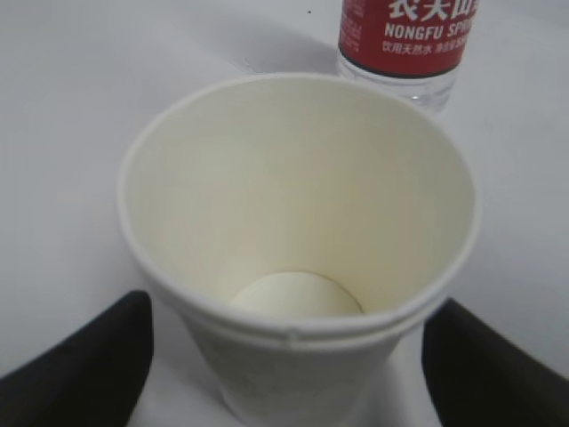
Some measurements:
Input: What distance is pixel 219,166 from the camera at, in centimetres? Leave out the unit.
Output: 11.8
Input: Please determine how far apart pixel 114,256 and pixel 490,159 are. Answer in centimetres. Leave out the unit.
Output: 17.8
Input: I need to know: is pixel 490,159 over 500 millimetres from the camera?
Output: no
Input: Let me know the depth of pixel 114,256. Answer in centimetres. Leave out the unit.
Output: 17.4
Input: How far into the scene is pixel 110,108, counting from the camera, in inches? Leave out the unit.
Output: 9.7
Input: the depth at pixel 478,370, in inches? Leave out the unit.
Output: 3.6
